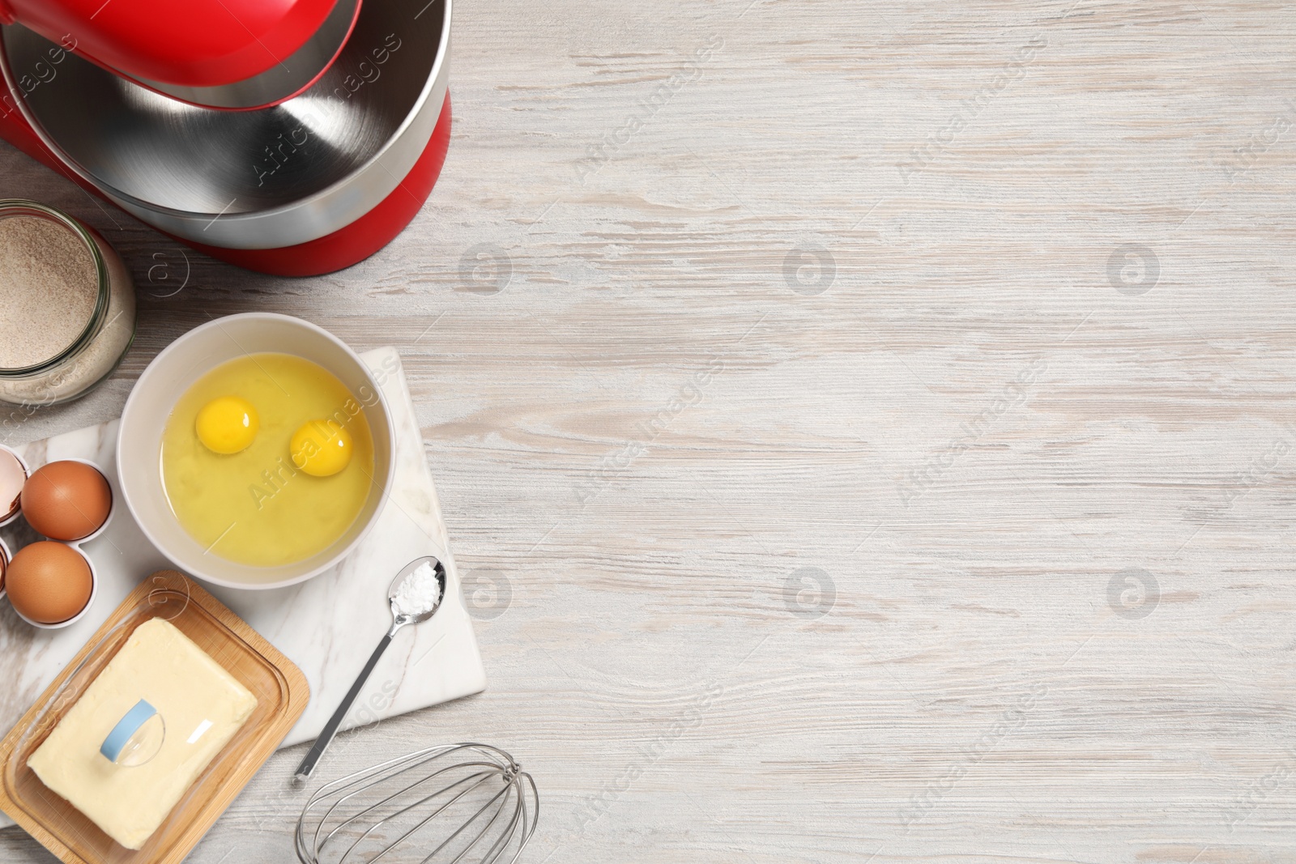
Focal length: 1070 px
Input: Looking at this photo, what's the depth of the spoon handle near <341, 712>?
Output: Approximately 66.4 centimeters
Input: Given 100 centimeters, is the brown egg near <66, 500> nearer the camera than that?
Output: Yes
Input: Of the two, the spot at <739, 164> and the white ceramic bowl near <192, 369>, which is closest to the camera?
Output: The white ceramic bowl near <192, 369>
